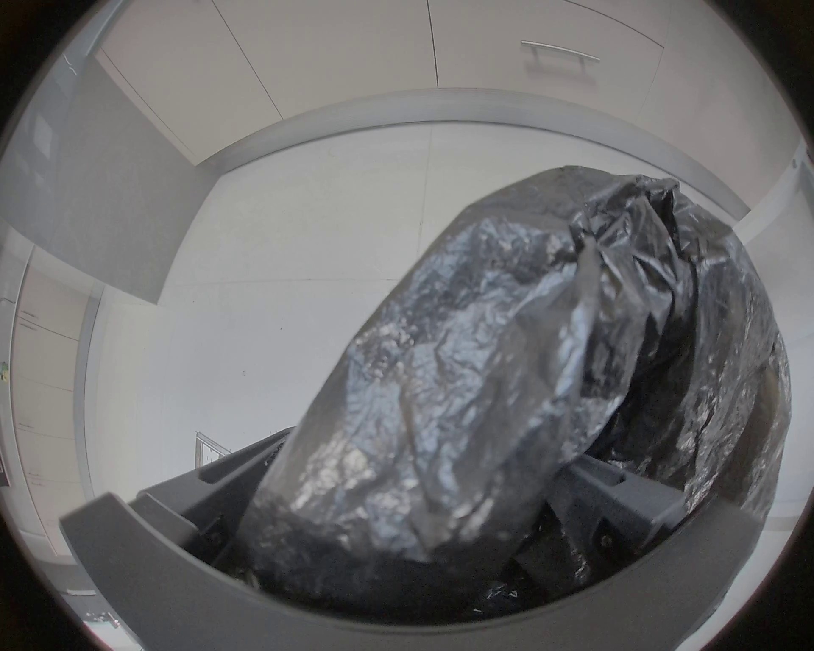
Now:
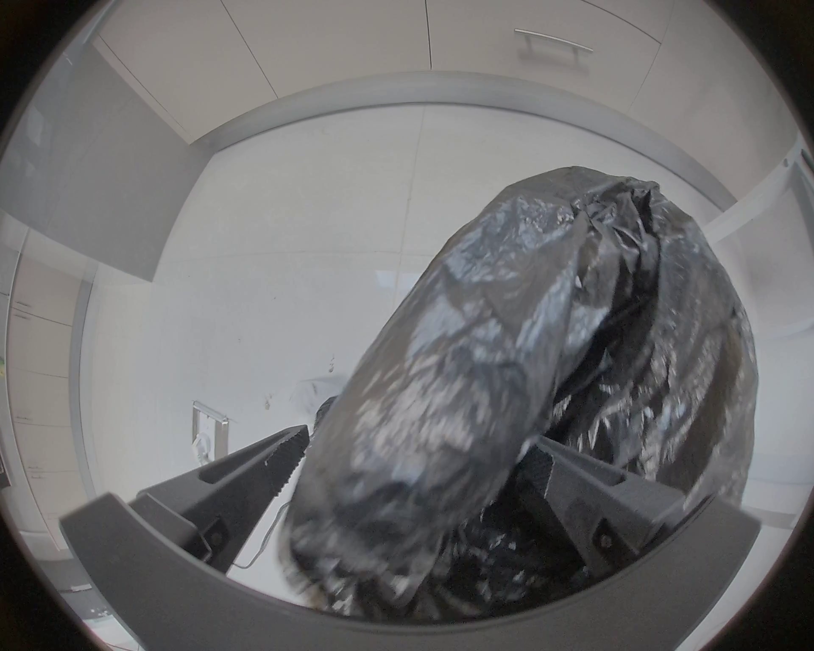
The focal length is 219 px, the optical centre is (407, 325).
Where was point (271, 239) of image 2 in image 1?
[277, 266]
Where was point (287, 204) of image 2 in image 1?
[293, 228]
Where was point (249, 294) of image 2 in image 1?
[254, 324]
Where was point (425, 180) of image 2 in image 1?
[437, 202]
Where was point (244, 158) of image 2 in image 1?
[250, 181]
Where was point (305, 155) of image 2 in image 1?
[312, 178]
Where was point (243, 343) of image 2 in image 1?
[248, 376]
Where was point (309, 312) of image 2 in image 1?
[318, 345]
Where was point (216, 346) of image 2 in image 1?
[220, 378]
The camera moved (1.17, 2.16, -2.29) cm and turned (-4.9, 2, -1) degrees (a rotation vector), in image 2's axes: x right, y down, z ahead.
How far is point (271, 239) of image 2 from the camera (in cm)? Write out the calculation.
Same point in image 1: (277, 266)
Lens distortion: too large to triangulate
Depth by eye ≈ 36.9 cm
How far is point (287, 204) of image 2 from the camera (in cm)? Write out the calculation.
Same point in image 1: (293, 228)
Lens distortion: too large to triangulate
Depth by eye ≈ 38.4 cm
